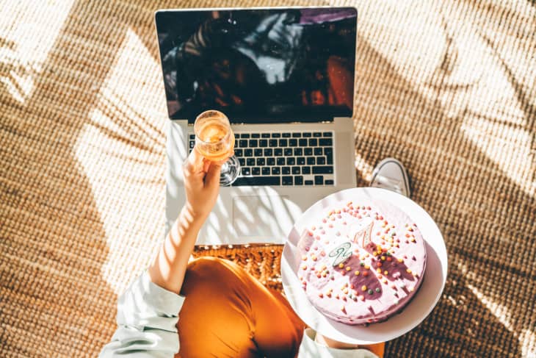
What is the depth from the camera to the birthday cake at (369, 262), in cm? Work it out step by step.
Edge pixels: (298, 264), (425, 264)
Physical span across the line of sight ≈ 26.9 cm
Span in the image = 425 − 298 = 127 px
Focal length ≈ 430 px
Depth = focal length × physical span ÷ span in the image = 430 × 26.9 ÷ 127 = 91.1 cm
